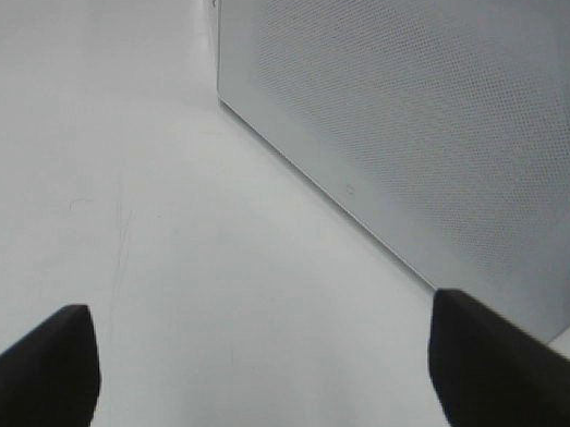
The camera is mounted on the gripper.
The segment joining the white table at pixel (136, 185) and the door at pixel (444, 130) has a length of 10.3 in.
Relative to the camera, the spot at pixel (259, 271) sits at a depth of 16.6 in.
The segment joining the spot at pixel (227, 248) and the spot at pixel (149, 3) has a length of 14.8 in.
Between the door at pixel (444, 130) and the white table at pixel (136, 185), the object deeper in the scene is the white table.
